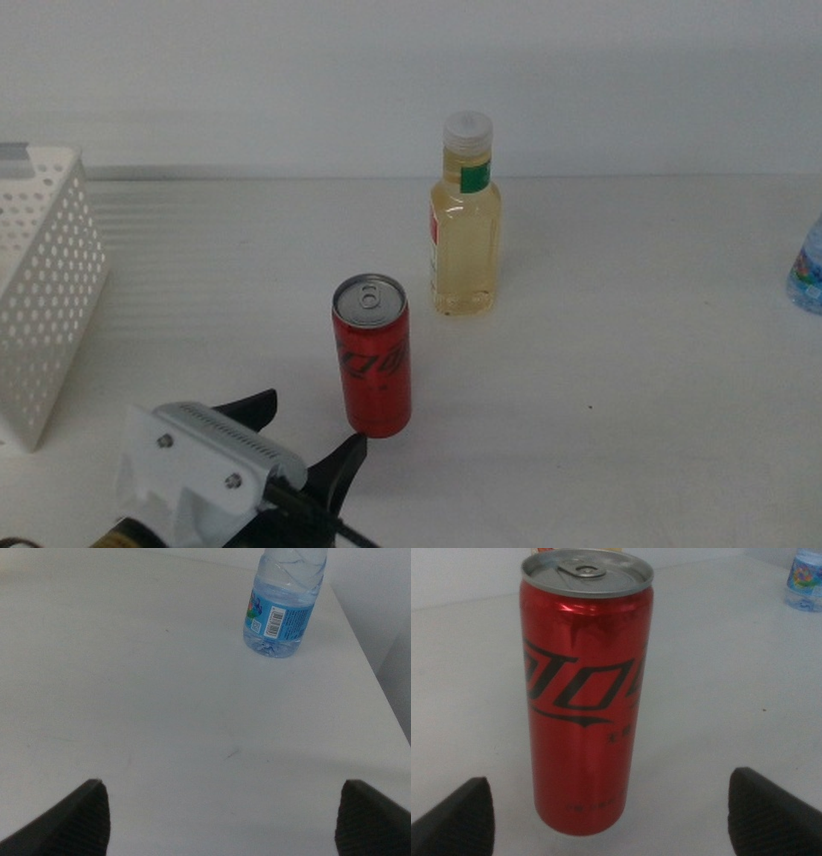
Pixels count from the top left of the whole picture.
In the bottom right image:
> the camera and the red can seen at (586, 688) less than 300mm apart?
yes
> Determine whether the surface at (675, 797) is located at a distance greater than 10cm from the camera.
yes
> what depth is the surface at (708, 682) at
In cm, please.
37.4cm from the camera.
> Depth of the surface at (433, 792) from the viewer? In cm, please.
Its depth is about 24.5cm.
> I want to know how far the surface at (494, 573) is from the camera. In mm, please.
I'd say 505mm.
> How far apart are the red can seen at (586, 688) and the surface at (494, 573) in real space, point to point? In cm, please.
They're about 41.1cm apart.
